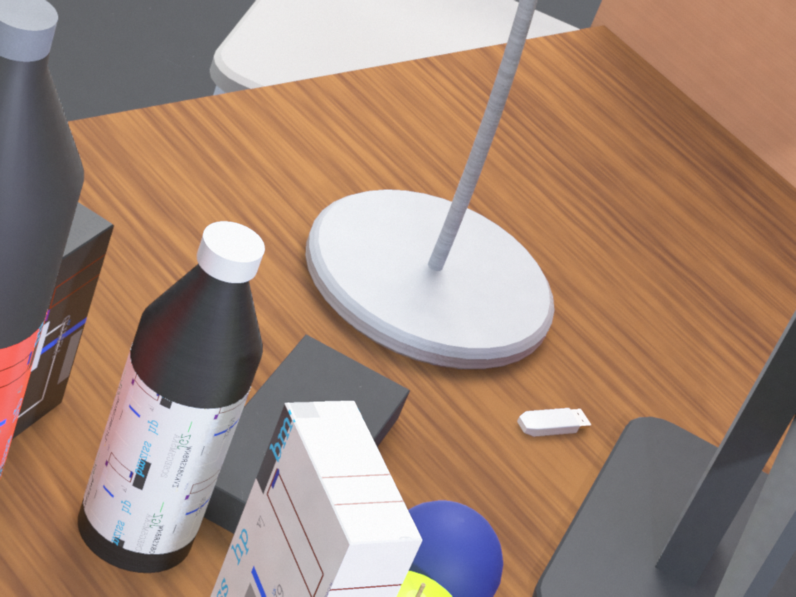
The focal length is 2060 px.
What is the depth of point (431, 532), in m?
1.078
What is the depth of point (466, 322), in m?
1.305
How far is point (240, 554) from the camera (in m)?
0.999
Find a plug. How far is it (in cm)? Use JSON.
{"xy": [552, 422], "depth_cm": 127.3}
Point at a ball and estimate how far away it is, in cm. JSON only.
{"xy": [457, 549], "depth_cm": 107.4}
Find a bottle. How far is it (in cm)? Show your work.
Pixel: (176, 409)
Opposite edges: (122, 377), (240, 416)
Span in pixels = √((240 - 122)² + (416 - 377)²) = 124 px
True span ≈ 6.2 cm
Distance from the camera = focal length × true span / span in pixels = 2060 × 6.2 / 124 = 103.0 cm
